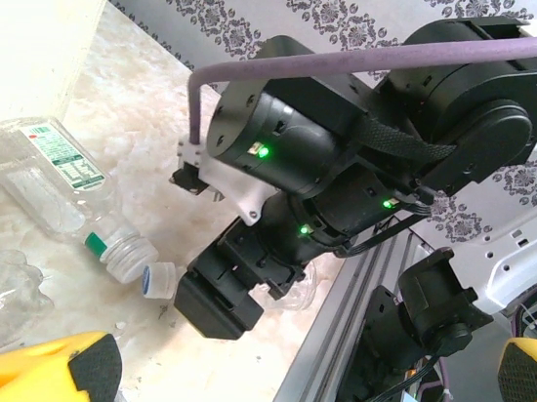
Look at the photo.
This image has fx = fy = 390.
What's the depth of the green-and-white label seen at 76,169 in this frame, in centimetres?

31.6

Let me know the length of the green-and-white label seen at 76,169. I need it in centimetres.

7.5

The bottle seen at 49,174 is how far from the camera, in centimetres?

30.4

